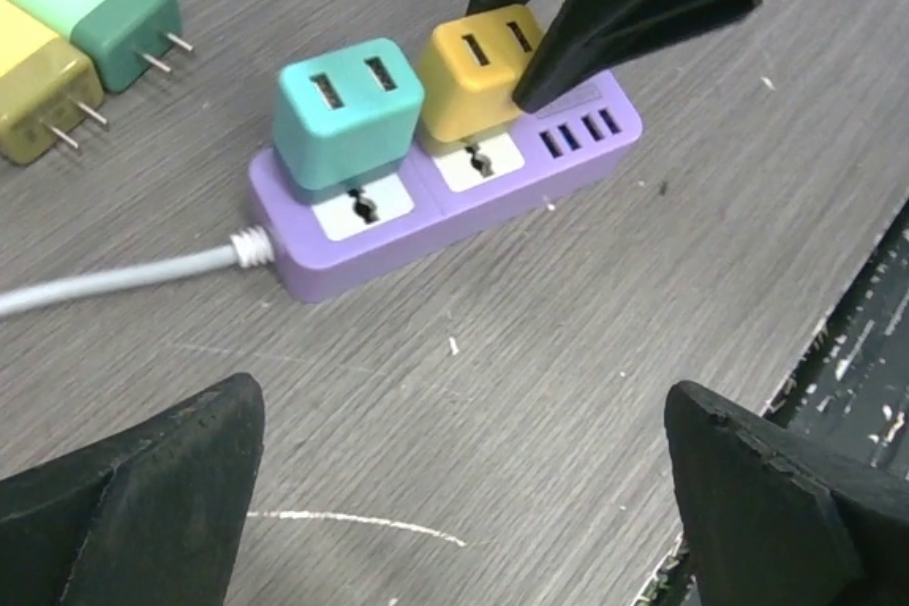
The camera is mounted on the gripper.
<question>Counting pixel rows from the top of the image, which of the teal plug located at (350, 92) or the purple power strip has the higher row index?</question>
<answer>the purple power strip</answer>
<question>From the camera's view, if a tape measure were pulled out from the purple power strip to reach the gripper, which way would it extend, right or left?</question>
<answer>right</answer>
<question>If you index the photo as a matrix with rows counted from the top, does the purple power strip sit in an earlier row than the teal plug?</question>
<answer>no</answer>
